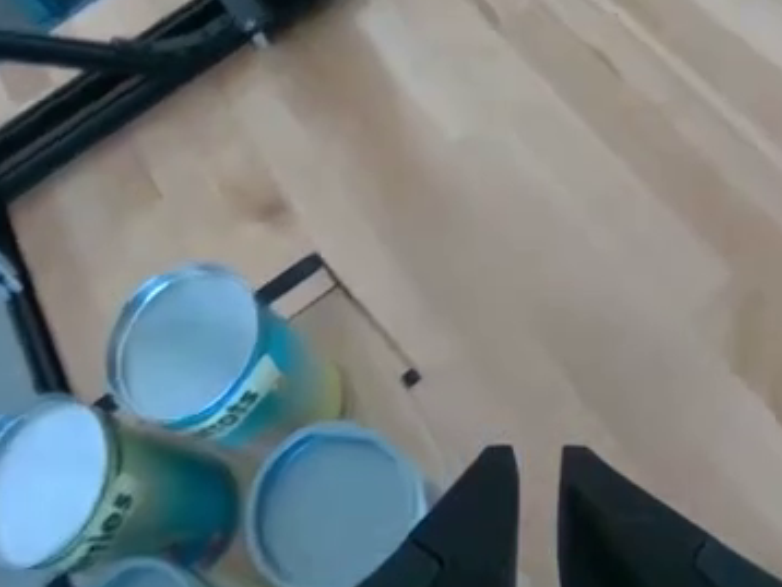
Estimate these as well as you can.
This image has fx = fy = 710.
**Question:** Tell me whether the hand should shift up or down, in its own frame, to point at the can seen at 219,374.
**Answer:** Down

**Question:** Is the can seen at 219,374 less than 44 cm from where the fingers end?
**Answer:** Yes

